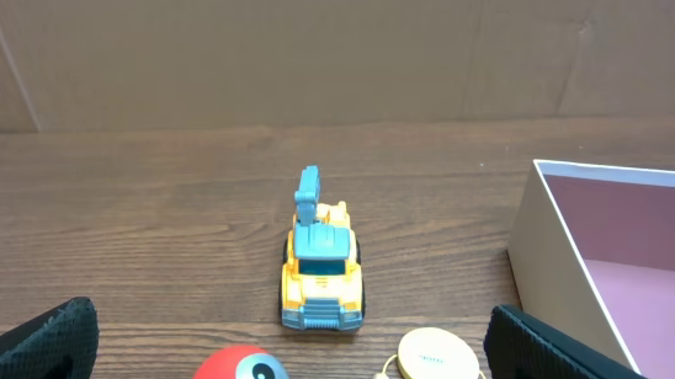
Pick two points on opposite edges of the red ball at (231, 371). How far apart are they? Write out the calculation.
Physical size ≈ 4.7 cm
Edges: (197, 371), (285, 371)
Apparent size = 285 − 197 = 88 px
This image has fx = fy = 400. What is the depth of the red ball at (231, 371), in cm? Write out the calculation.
Depth = focal length × physical size ÷ apparent size = 400 × 4.7 ÷ 88 = 21.4 cm
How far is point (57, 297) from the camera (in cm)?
33.1
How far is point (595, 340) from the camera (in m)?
0.200
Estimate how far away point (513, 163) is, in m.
0.494
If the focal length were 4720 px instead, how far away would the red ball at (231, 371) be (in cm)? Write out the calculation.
Depth = focal length × physical size ÷ apparent size = 4720 × 4.7 ÷ 88 = 252.1 cm
